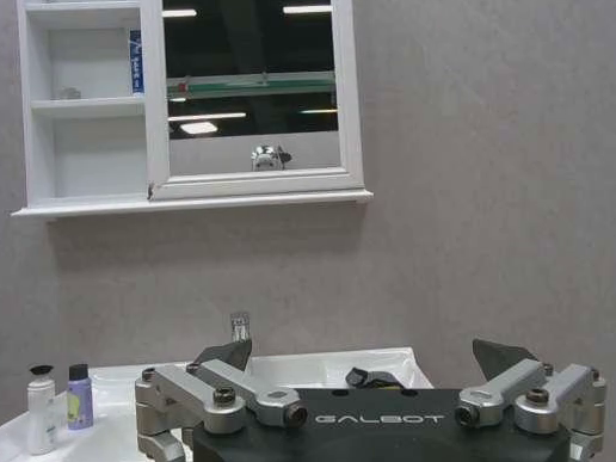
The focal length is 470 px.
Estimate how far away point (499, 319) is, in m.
1.175
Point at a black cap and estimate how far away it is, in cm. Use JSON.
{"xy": [79, 371], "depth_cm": 90.0}
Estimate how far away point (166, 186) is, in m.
1.026
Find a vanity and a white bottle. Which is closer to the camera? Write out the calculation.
Vanity: pixel (188, 77), depth ≈ 105.7 cm
White bottle: pixel (42, 416), depth ≈ 79.6 cm
Comparison: 79.6 < 105.7
Closer: white bottle
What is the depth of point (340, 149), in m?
1.050
